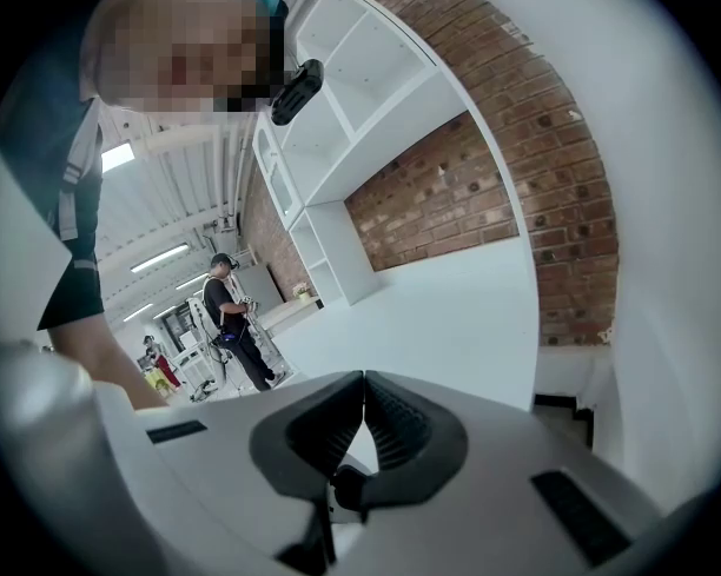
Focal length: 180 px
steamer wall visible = no
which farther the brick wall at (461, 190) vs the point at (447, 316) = the brick wall at (461, 190)
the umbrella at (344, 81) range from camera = not in frame
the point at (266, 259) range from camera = 2806 mm
